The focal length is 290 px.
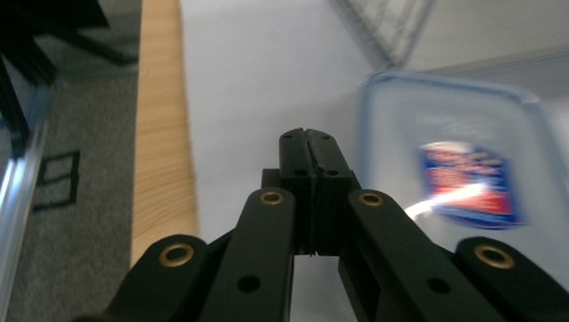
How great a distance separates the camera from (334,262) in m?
0.15

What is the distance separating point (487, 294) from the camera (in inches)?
2.08

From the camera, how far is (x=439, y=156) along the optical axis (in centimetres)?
18.4

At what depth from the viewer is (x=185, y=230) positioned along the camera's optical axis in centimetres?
16.0

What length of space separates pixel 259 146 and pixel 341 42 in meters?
0.12

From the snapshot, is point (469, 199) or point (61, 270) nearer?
point (469, 199)

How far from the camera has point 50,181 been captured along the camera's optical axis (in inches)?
35.93

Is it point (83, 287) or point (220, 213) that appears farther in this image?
point (83, 287)

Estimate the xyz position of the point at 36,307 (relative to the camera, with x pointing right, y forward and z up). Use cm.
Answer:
(-62.4, 73.0, -37.0)

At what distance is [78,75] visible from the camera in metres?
1.16

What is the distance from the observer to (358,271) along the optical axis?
2.93 inches

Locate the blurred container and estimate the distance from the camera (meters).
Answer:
(463, 167), 0.181 meters

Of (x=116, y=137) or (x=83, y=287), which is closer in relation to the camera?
(x=83, y=287)

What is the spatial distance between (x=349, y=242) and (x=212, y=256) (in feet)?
0.12

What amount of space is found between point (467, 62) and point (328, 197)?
217mm

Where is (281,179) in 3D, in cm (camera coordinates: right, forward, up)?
(-0.1, 8.5, -0.5)

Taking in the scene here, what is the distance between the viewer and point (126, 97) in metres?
1.11

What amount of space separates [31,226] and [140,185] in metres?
0.94
